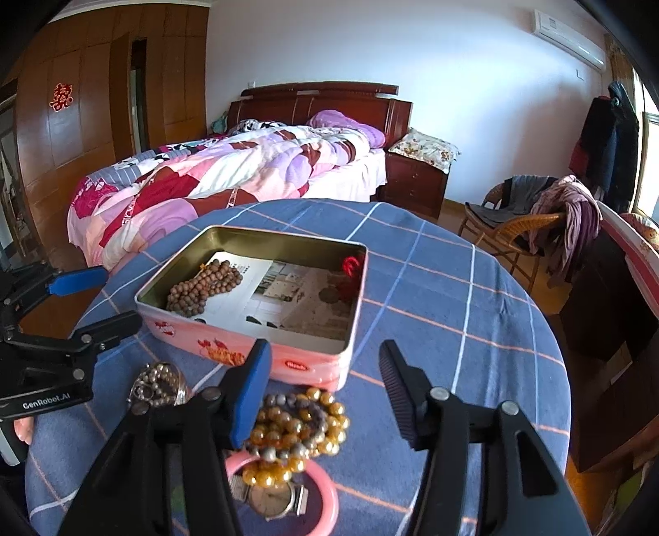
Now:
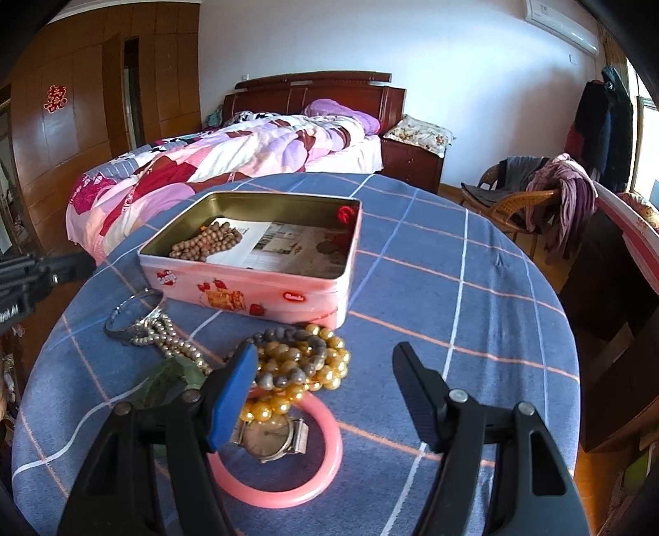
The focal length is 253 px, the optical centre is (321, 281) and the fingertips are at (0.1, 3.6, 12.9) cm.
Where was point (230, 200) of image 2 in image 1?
[230, 234]
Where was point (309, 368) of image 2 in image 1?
[310, 442]
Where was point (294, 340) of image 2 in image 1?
[295, 407]
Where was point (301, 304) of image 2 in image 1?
[303, 371]
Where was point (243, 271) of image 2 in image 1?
[244, 335]
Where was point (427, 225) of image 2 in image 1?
[433, 267]
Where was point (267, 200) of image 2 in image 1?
[268, 236]
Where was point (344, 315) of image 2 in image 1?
[345, 378]
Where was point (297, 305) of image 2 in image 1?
[299, 372]
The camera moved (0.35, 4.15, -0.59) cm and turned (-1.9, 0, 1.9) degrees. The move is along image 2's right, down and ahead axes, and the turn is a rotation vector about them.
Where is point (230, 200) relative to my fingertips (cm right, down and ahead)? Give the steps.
Same point in image 1: (230, 234)
Lens distortion: too large to triangulate
Estimated depth ≈ 30.2 cm
Right of the camera ≈ -11.8 cm
Down from the camera ≈ -10.5 cm
Offset = (right, down, depth) - fingertips = (-11.8, -10.5, 30.2) - (0.1, 3.6, 12.9) = (-11.9, -14.1, 17.3) cm
Between the fingers? no
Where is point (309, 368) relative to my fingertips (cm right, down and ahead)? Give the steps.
Same point in image 1: (310, 442)
Lens distortion: too large to triangulate
Estimated depth ≈ 13.1 cm
Right of the camera ≈ -0.6 cm
Down from the camera ≈ 4.7 cm
Offset = (right, down, depth) - fingertips = (-0.6, 4.7, 13.1) - (0.1, 3.6, 12.9) = (-0.7, 1.1, 0.2) cm
Between the fingers? maybe
